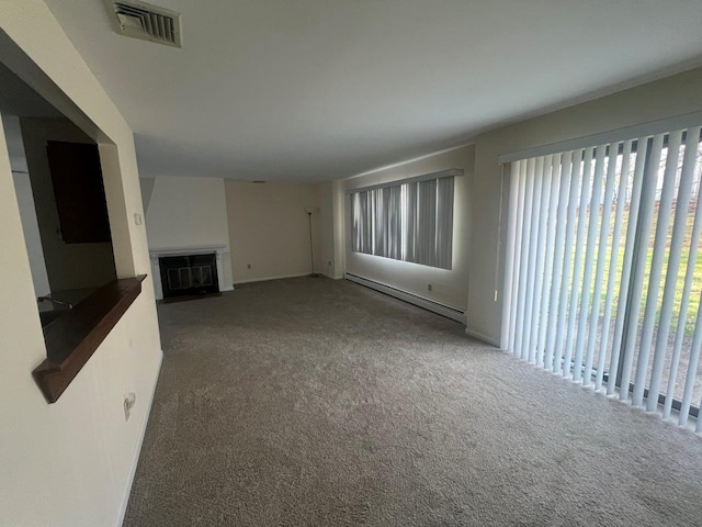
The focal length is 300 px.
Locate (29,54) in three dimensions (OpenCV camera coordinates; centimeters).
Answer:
(-107, -70, 99)

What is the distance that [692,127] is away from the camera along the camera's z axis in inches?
67.6

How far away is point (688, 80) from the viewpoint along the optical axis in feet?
5.65

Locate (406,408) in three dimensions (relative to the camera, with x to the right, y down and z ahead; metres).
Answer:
(0.40, 1.05, 2.15)

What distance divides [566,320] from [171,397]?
3.24 m

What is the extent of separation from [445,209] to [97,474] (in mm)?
3810

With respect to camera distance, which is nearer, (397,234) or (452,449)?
(452,449)

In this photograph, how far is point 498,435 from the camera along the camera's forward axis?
6.13ft

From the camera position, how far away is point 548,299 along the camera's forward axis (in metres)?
2.55

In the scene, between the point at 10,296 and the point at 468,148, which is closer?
the point at 10,296

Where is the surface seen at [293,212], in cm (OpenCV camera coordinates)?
(-133, -118, 686)

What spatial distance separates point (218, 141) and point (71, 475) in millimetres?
2814

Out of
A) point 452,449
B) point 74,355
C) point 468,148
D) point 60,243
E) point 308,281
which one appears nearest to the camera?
point 74,355

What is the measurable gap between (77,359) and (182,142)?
8.66 feet

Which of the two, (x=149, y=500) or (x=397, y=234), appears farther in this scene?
(x=397, y=234)

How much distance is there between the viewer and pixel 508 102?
85.4 inches

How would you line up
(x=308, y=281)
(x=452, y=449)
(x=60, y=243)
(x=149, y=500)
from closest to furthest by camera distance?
1. (x=149, y=500)
2. (x=452, y=449)
3. (x=60, y=243)
4. (x=308, y=281)

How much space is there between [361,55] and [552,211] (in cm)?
199

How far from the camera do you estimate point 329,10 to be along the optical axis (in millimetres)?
1160

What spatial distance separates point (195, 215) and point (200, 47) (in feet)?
15.6

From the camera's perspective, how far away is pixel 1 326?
73 cm

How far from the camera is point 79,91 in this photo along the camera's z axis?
4.64ft

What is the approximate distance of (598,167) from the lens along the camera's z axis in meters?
2.14
